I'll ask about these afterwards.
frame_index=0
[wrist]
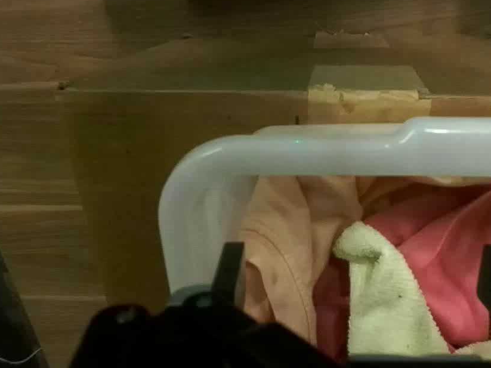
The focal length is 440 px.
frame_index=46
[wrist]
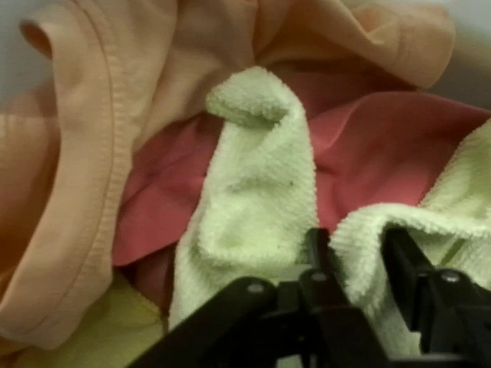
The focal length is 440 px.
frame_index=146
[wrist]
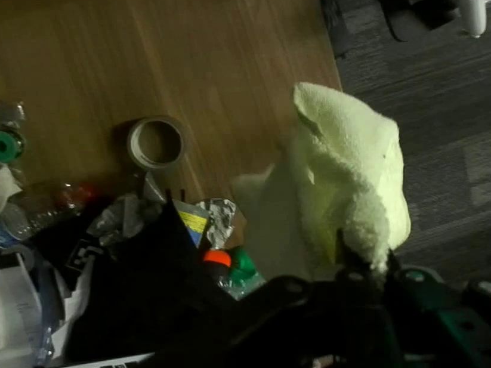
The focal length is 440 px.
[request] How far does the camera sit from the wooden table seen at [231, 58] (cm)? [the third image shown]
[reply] 71.6 centimetres
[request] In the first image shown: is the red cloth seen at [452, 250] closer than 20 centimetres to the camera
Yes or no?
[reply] No
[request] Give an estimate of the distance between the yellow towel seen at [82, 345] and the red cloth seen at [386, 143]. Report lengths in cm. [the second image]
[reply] 14.8 centimetres
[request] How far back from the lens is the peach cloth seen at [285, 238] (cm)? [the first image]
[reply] 21.0 centimetres
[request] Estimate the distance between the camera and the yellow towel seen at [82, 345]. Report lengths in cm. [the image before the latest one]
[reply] 17.8 centimetres
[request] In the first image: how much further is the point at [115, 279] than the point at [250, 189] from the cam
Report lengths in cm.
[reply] 10.3 centimetres
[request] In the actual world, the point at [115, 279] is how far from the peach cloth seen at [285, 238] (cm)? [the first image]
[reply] 16.6 centimetres
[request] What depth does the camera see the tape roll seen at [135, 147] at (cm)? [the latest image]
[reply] 72.2 centimetres
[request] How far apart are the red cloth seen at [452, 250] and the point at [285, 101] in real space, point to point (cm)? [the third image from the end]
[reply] 12.8 centimetres
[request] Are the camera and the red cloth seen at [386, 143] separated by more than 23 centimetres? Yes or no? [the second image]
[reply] No
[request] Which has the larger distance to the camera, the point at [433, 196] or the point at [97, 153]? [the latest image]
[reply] The point at [433, 196]
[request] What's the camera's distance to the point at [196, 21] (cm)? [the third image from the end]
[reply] 50.2 centimetres
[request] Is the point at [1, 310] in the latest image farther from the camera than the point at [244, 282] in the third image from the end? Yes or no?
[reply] Yes
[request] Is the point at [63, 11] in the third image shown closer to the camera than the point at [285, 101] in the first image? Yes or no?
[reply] No
